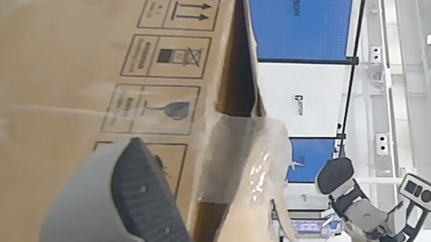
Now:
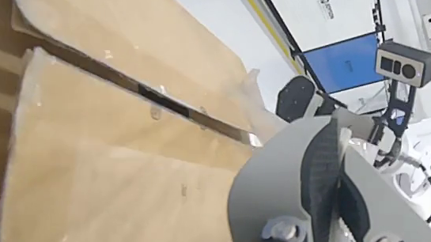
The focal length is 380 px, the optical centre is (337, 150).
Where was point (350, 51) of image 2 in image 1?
[307, 148]
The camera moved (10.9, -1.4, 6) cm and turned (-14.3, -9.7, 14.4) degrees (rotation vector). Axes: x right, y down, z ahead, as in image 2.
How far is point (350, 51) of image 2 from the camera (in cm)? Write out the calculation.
Match in image 1: (307, 148)
Lens distortion: small
Corrected for the turn = (307, 148) rotated by (14.3, 9.7, -14.4) degrees = (359, 51)
Disparity in x = 359 − 350 = 9 px, too small to triangulate
Depth ≈ 442.6 cm
